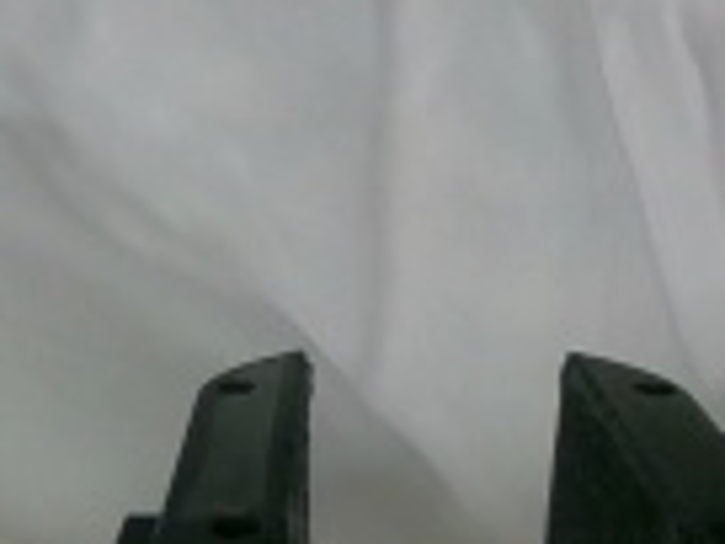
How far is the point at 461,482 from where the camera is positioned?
0.18m

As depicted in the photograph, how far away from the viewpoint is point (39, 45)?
222 millimetres

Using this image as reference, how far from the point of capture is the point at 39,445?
181 millimetres

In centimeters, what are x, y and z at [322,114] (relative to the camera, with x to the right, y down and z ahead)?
(-0.8, -2.9, 22.1)

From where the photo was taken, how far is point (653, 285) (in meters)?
0.21

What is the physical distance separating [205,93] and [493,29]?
0.06m

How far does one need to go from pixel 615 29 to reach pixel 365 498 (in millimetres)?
115

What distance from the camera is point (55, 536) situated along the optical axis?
173mm

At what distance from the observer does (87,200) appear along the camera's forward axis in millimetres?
204

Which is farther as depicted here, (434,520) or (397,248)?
(397,248)

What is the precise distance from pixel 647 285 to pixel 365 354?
0.05 m

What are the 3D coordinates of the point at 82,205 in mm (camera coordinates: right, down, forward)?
(-49, -11, 203)

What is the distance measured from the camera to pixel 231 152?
21.4 cm

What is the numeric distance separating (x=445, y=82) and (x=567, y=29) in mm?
30

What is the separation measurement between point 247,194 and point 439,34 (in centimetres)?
5.4

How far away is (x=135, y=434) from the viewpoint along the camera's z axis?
18.3 cm

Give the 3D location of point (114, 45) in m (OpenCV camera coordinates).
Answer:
(-0.047, -0.042, 0.224)

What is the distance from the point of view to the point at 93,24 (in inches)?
8.92

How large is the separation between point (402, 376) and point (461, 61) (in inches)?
2.76
